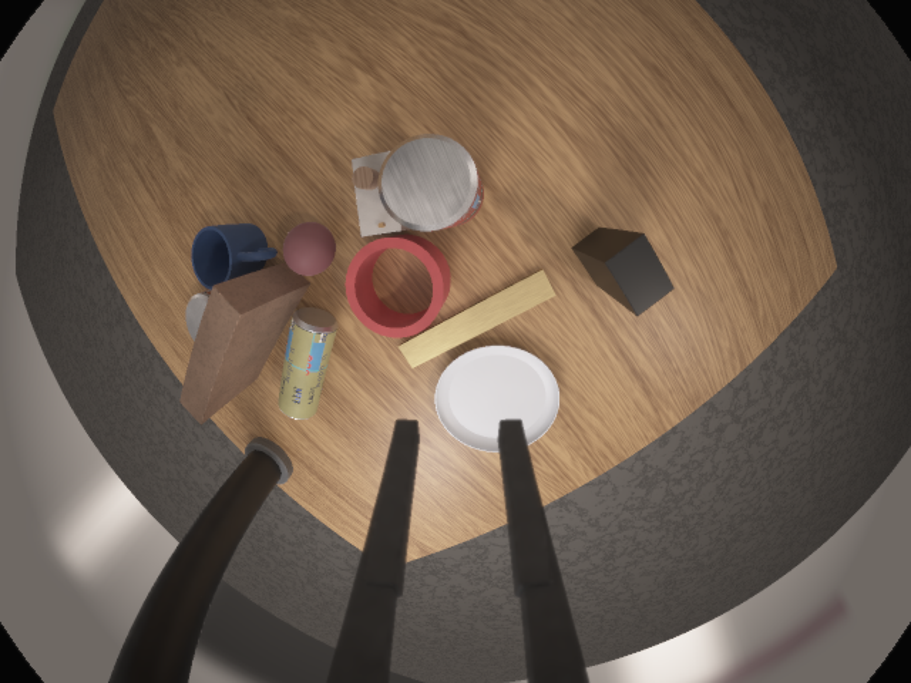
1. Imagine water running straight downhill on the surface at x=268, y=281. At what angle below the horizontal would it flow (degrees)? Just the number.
90
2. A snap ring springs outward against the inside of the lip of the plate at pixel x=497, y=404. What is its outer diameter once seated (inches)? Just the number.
5.5
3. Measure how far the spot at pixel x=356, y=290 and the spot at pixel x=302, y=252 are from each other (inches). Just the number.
2.6
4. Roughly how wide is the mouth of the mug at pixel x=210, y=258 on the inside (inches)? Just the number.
2.5
